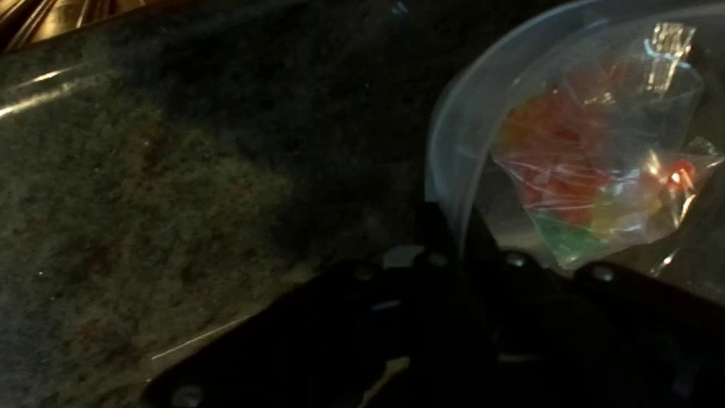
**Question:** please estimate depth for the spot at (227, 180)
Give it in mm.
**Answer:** Depth: 235 millimeters.

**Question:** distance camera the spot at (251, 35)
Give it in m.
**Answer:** Looks like 0.211 meters.

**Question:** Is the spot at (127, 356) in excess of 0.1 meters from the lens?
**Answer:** Yes.

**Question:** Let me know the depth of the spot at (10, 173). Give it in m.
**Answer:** Roughly 0.198 meters from the viewpoint.

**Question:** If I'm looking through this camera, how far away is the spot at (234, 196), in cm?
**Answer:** The camera is 24.0 centimeters from the spot at (234, 196).

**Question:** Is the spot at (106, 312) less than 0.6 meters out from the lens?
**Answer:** Yes.

